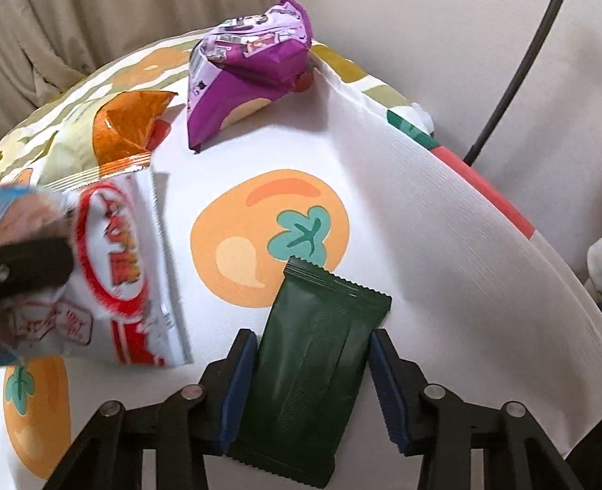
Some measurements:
(1) the depth at the surface at x=148, y=321? I need it in m.
Solution: 0.114
(2) Depth of the surface at x=158, y=417 from the viewer? I need it in m.
Solution: 0.061
(3) Depth of the surface at x=490, y=281 from the viewer? I need it in m.
Solution: 0.105
(4) Camera-to-surface at x=227, y=365 range? I need it in m.
Solution: 0.091
(5) camera distance: the surface at x=73, y=285 less than the surface at x=130, y=144? Reply YES or NO.
Solution: YES
(6) i need the depth for the surface at x=202, y=377
I need it in m.
Solution: 0.085
